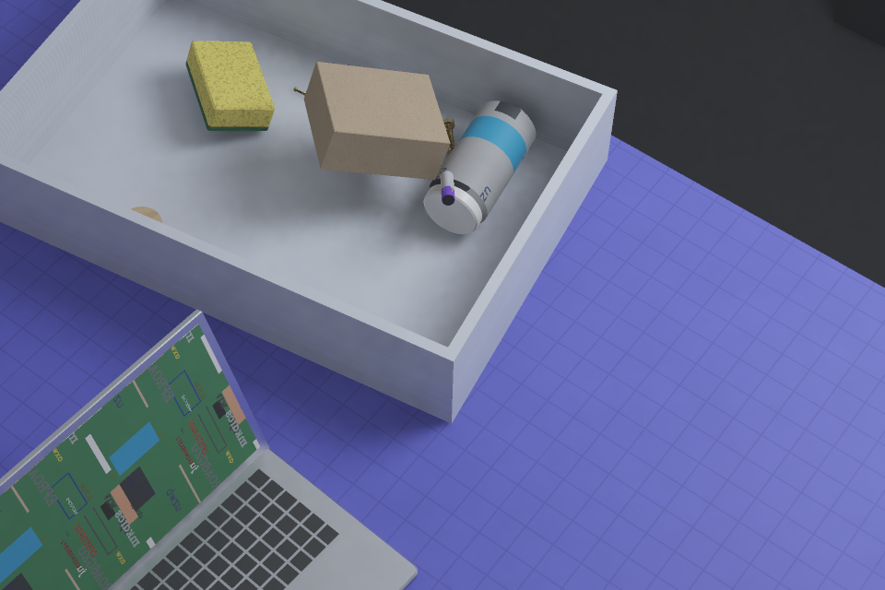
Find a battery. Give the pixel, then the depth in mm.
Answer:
(447, 188), 1817 mm

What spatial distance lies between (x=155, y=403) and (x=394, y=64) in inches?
23.13

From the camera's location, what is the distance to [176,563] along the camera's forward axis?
165.5 centimetres

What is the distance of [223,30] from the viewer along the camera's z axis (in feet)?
6.81

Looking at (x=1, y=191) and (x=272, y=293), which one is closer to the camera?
(x=272, y=293)

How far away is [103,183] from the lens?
1.94 m

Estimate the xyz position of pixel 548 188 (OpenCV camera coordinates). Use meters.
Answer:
(0.112, -0.112, 1.791)

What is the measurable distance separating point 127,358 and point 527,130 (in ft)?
1.68

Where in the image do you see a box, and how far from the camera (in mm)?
(375, 122), 1818 mm

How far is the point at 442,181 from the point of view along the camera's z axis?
183.6 cm

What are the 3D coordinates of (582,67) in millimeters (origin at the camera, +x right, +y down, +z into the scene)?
(256, -416, 3103)

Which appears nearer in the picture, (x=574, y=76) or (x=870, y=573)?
(x=870, y=573)

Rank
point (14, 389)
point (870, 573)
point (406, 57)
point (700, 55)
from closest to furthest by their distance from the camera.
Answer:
point (870, 573) → point (14, 389) → point (406, 57) → point (700, 55)

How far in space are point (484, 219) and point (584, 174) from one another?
0.403 feet

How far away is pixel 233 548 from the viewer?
1.67 m

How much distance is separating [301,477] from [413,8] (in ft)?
5.38

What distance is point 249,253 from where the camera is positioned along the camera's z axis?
1.88 m

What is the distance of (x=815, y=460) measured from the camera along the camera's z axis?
68.67 inches

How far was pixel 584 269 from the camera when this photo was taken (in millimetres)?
1879
